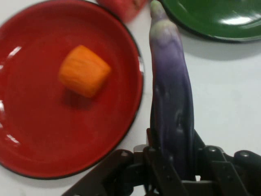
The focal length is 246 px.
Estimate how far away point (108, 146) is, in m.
0.290
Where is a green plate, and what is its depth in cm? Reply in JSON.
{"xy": [212, 18], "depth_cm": 33.4}
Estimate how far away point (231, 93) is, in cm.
31.2
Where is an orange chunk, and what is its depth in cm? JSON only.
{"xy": [83, 70], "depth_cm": 28.8}
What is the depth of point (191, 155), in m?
0.149
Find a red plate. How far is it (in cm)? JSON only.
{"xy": [37, 135], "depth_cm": 32.0}
